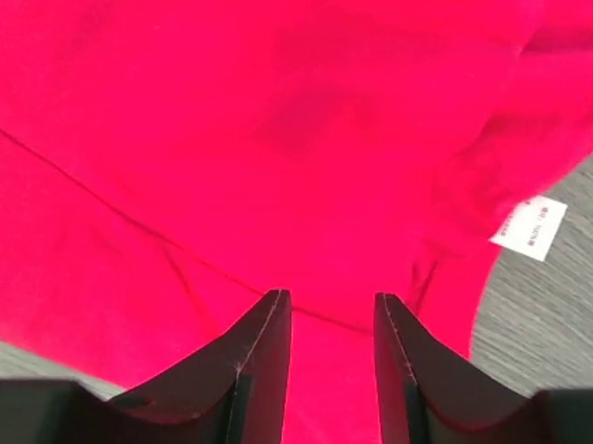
<question>Would the red cloth at pixel [170, 109] sit on the left once the photo is rotated through 180 degrees?
1. no 2. yes</question>
<answer>1</answer>
<question>If the red cloth at pixel [170, 109] must leave the photo by the nearest side, which way does it travel, left or right?
1. right 2. left</question>
<answer>2</answer>
